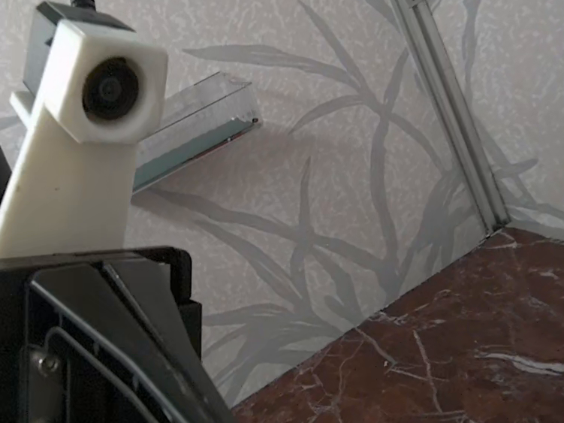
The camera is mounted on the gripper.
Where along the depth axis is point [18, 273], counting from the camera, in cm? approx. 14.3 cm
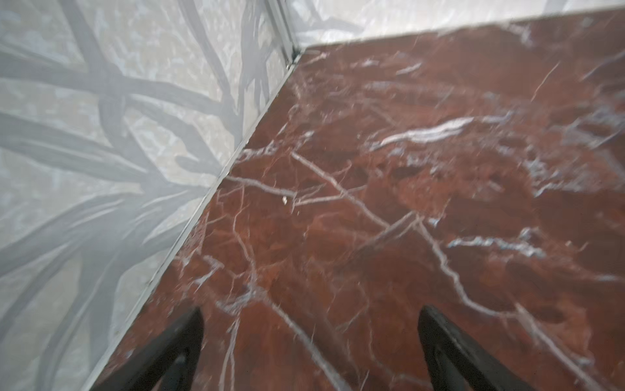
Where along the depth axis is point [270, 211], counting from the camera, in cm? approx. 22.9 cm
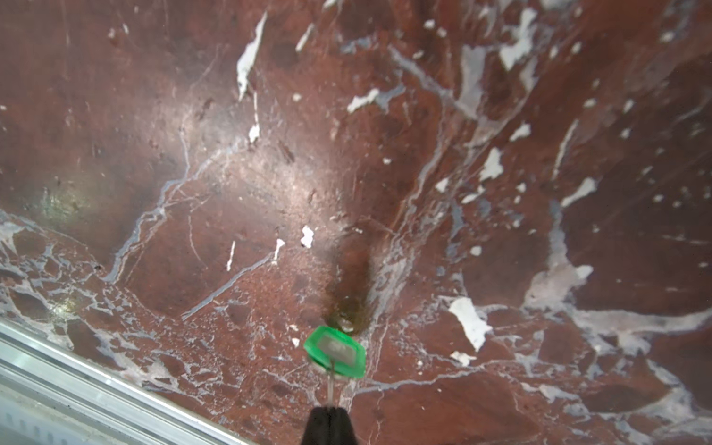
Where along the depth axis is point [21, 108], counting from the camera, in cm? approx. 11.1 cm
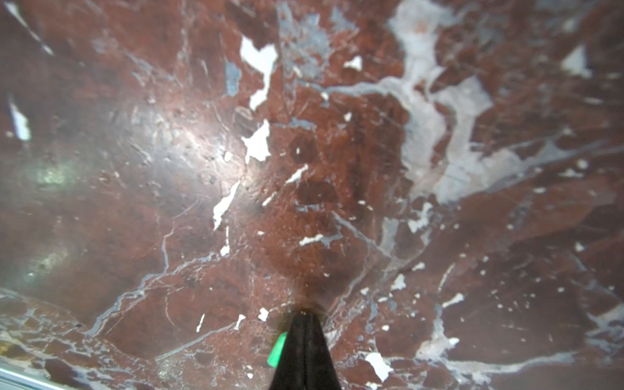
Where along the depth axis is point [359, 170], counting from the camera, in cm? approx. 8.0 cm
